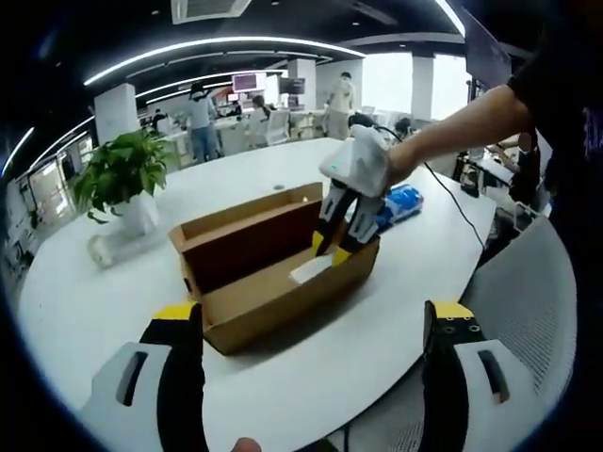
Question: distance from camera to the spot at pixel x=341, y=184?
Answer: About 283 millimeters from the camera.

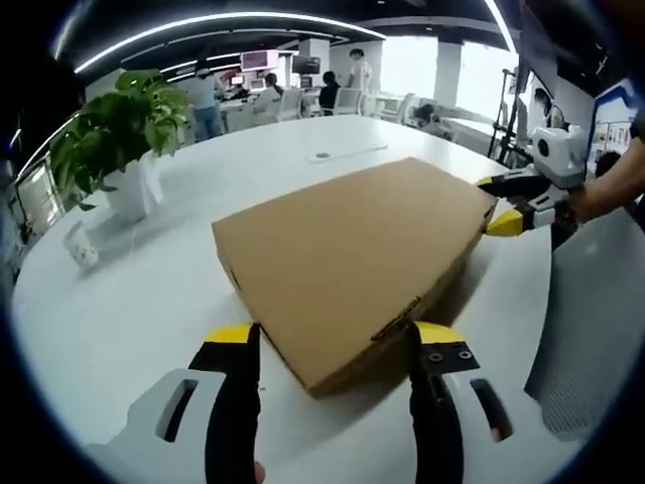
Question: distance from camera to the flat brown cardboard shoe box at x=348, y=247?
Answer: About 140 millimeters from the camera.

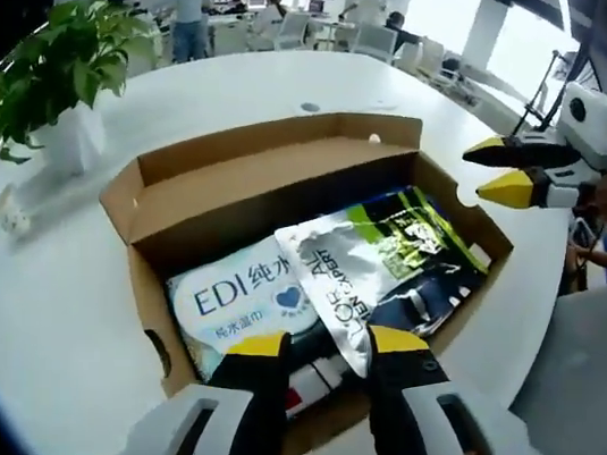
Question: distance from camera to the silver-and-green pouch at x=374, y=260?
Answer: About 172 millimeters from the camera.

